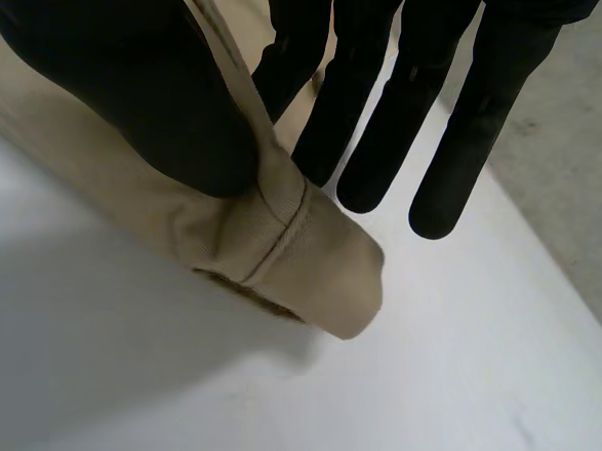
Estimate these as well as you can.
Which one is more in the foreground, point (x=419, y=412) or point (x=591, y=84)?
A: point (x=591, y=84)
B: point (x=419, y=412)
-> B
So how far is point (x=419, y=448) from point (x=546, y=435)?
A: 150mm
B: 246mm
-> A
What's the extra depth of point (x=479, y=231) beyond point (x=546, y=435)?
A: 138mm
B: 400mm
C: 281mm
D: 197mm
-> A
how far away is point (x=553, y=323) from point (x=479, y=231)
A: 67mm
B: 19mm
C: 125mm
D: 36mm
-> C
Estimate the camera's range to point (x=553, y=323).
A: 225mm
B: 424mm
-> B
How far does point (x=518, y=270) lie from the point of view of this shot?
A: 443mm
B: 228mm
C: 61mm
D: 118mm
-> A
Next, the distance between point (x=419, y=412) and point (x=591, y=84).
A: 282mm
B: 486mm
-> B
